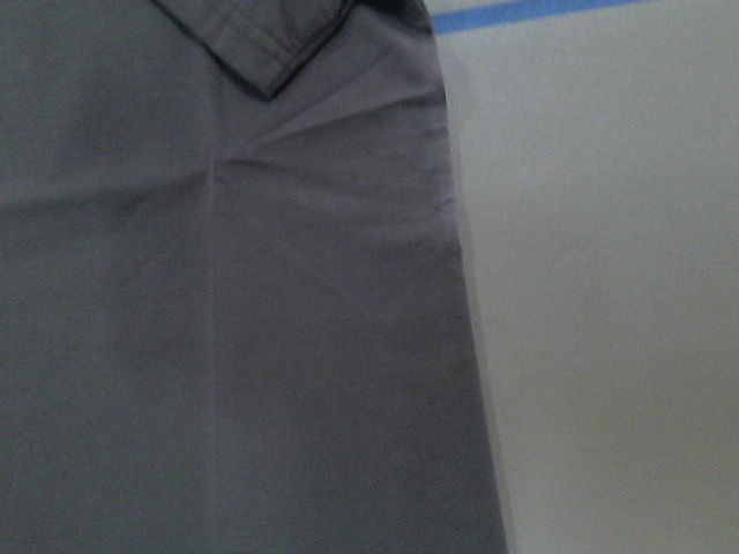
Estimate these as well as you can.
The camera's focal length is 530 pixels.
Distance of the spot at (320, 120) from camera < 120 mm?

no

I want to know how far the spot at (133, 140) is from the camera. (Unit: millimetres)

~247 mm

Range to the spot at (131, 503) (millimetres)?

~238 mm

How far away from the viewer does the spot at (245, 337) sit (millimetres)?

~236 mm

